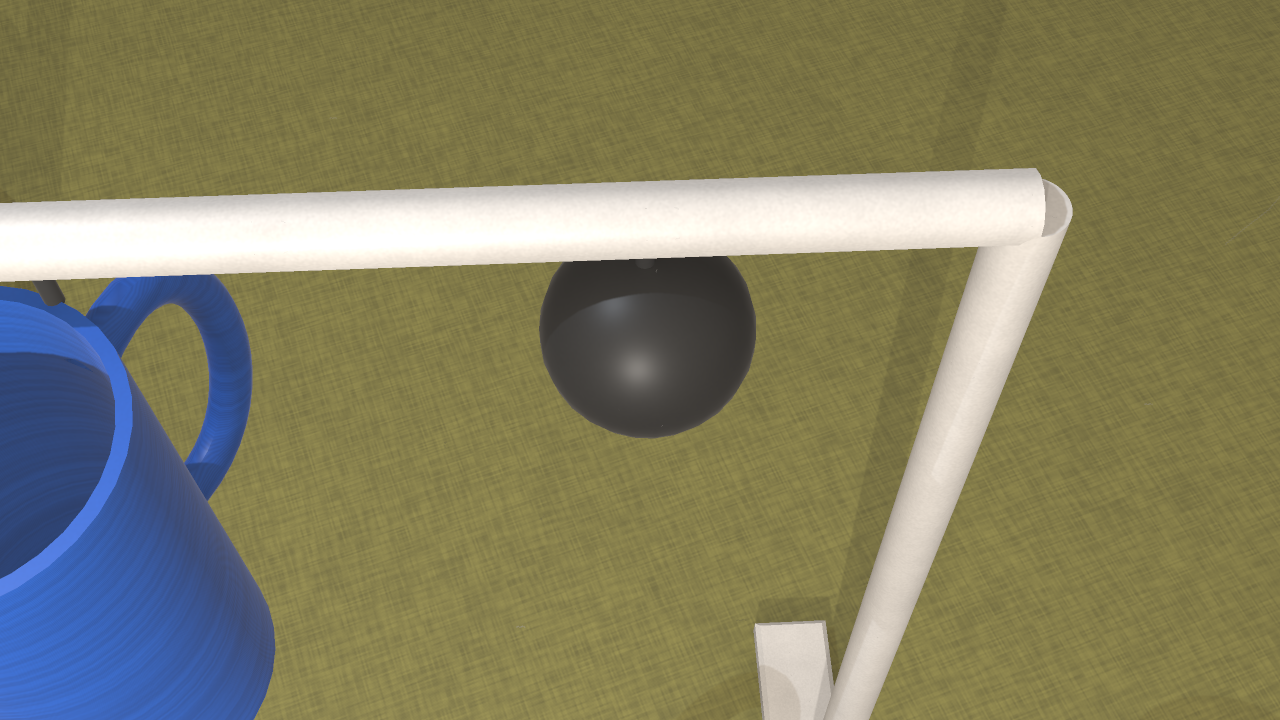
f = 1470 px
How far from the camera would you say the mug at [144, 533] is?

26.8 cm.

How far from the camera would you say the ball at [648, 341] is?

26.9 cm.

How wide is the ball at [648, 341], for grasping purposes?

4.1 cm.

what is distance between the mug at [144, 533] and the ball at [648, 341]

9.8 cm.

